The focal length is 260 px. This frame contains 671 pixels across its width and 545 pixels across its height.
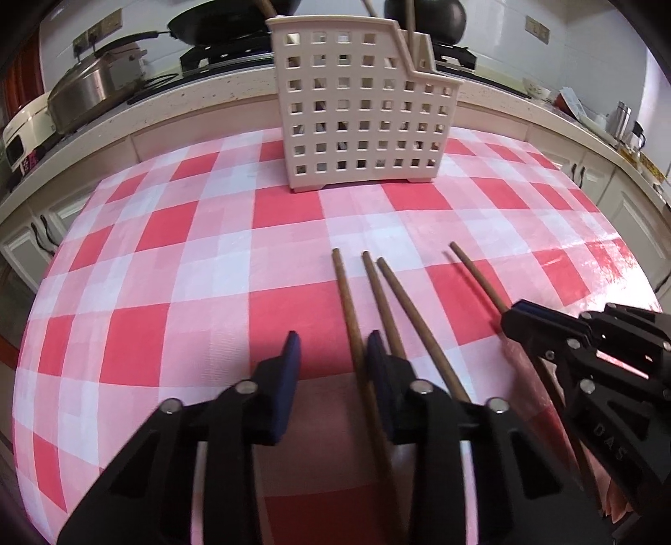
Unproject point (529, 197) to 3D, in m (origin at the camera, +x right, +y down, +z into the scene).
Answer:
(0.230, -0.092, 0.231)

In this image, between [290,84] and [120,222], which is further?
[120,222]

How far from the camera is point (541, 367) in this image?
4.15 inches

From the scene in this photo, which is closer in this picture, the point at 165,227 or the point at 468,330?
the point at 468,330

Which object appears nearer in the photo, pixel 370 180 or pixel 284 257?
pixel 284 257

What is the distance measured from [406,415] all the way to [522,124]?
554 mm

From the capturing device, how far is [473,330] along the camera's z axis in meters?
0.134

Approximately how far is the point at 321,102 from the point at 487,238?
165 mm

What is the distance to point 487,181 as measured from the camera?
0.796 feet

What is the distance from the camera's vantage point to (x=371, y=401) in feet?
0.369

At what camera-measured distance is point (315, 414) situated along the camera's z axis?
109 millimetres

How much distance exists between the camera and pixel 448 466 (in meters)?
0.045

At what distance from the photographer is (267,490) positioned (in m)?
0.084

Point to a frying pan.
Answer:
(218, 23)

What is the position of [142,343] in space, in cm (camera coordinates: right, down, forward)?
(-12.0, 4.2, 12.6)

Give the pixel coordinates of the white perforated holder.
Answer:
(357, 105)

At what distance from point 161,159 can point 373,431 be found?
0.409 metres

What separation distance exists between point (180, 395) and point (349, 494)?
98 mm

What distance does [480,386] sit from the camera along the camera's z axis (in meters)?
0.113
